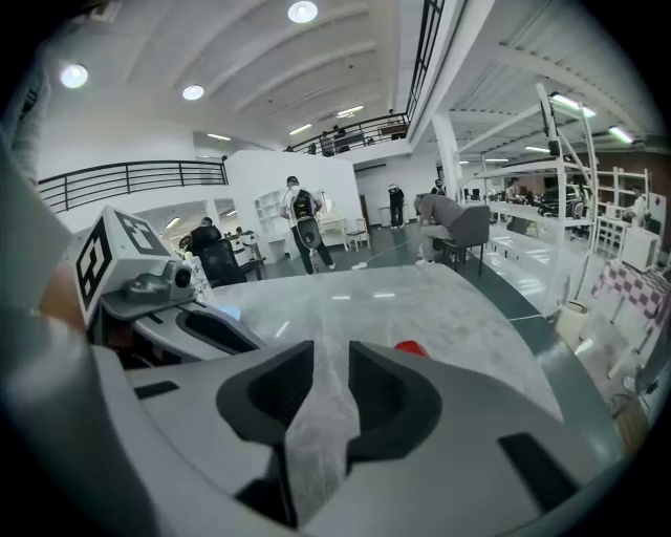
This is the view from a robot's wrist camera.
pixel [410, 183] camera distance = 457 cm.
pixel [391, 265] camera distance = 234 cm.
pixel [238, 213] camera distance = 430 cm.
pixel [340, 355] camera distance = 25 cm.
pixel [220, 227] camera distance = 400 cm.
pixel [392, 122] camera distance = 352 cm.
